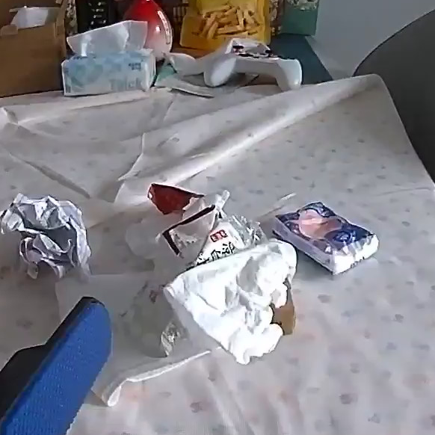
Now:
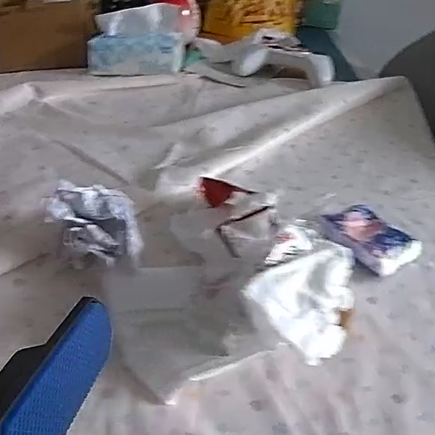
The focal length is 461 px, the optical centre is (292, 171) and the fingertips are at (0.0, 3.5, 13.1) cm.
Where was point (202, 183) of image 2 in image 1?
[152, 189]
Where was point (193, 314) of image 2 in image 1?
[136, 317]
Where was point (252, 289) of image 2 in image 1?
[175, 287]
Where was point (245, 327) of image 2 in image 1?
[180, 327]
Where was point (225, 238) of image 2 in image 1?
[172, 242]
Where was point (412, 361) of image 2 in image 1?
[366, 360]
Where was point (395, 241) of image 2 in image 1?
[352, 236]
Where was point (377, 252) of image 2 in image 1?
[331, 249]
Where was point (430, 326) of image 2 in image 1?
[387, 323]
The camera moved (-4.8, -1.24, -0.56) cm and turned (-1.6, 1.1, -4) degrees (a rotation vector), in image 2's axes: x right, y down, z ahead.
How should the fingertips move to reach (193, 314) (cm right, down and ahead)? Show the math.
Match in image 1: (136, 317)
Lens distortion: too large to triangulate
Depth: about 28.4 cm
Right of the camera: about -6.4 cm
Down from the camera: about 9.3 cm
Offset = (right, down, depth) - fingertips = (-6.4, 9.3, 28.4) - (0.0, 3.5, 13.1) = (-6.4, 5.8, 15.3) cm
Between the fingers? no
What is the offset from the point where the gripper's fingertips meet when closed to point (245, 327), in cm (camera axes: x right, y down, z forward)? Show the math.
Match in image 1: (180, 327)
Lens distortion: large, but it has little effect on this depth
Without the rotation = (180, 327) rotated by (1.6, -1.1, 4) degrees = (161, 305)
Shift in x = 161 - 245 = -84 px
Pixels from centre = 161 - 292 = -131 px
Depth = (focal length * move right - pixels from centre * move ahead) / shift = (461 * (-4.8) - (-131) * (-0.56)) / (-84) = (-2212.8 - 73.36) / (-84) = -2286.16 / (-84) = 27.2 cm
Right of the camera: about -2.9 cm
Down from the camera: about 9.6 cm
Offset = (right, down, depth) - fingertips = (-2.9, 9.6, 27.2) - (0.0, 3.5, 13.1) = (-2.9, 6.1, 14.1) cm
Between the fingers? no
